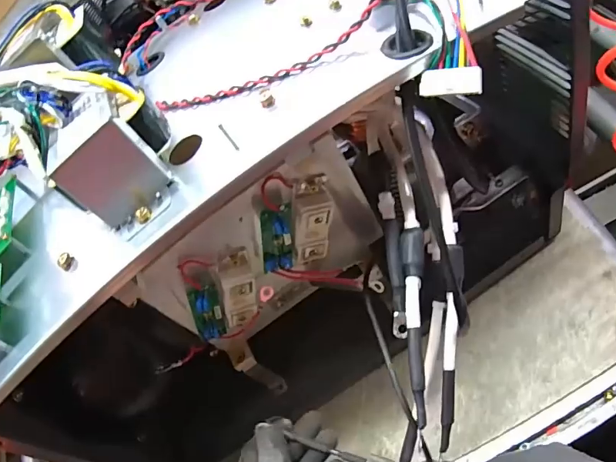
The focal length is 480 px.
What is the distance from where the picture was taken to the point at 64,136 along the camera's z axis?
0.23 metres

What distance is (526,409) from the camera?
1.243 feet

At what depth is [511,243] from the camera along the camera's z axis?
46.6 cm

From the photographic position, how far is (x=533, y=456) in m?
0.31

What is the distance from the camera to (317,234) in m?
0.38

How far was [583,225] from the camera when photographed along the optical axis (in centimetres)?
45.2

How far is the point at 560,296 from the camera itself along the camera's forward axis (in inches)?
16.65

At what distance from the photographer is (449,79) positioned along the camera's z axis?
0.23m
